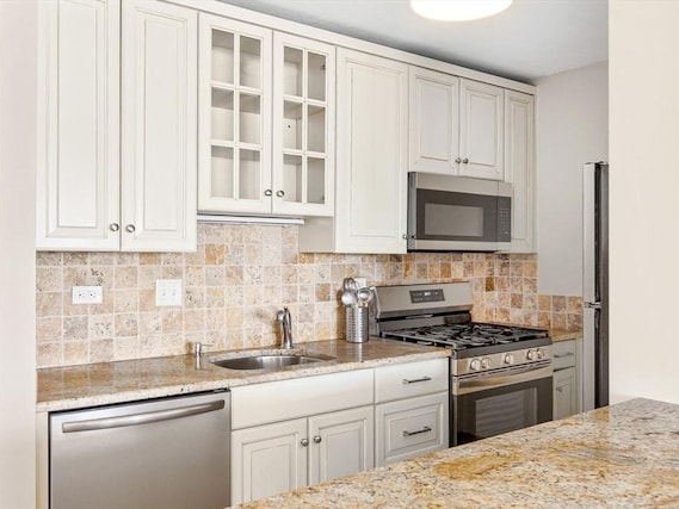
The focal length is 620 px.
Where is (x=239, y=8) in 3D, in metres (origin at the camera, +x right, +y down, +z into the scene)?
(-0.43, -1.05, 2.65)

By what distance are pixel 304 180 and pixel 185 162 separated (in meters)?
0.59

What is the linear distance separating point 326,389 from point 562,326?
188cm

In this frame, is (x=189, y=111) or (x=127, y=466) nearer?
(x=127, y=466)

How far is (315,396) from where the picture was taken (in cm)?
252

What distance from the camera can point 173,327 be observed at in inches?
110

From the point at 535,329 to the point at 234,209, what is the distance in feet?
6.37

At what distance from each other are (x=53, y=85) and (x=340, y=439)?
1764 mm

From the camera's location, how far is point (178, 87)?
2.50 meters

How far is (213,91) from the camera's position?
104 inches

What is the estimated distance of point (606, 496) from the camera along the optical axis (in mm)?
940

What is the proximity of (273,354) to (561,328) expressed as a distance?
6.08 ft

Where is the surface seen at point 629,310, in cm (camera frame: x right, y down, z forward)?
(79, 15, 170)

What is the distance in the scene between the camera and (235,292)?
299 cm

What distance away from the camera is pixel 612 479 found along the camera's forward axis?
1.01 meters

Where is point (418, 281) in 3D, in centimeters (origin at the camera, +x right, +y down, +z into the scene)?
(47, 17, 375)

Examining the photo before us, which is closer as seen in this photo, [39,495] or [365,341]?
[39,495]

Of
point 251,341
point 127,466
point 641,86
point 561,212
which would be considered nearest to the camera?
point 641,86

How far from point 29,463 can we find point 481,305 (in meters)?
2.92

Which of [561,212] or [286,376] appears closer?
[286,376]

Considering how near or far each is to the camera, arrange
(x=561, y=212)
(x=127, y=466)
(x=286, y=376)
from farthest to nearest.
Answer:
1. (x=561, y=212)
2. (x=286, y=376)
3. (x=127, y=466)

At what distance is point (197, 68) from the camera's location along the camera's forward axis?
8.39 feet

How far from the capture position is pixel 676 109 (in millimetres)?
1594
